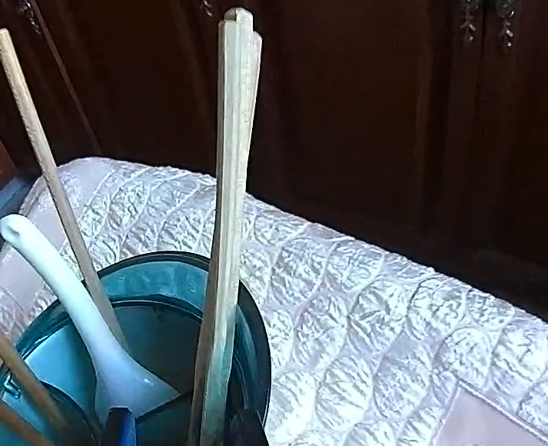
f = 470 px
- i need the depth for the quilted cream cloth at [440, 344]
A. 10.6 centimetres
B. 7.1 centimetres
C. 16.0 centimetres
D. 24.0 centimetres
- D.
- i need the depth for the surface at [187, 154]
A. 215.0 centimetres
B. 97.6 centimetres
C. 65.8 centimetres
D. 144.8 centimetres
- B.
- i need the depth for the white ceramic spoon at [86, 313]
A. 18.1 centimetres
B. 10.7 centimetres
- A.
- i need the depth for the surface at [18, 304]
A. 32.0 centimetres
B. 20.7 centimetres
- A.
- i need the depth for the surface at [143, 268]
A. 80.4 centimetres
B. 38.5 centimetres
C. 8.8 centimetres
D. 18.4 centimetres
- D.
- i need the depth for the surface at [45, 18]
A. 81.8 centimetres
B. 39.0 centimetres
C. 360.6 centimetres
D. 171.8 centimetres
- A.
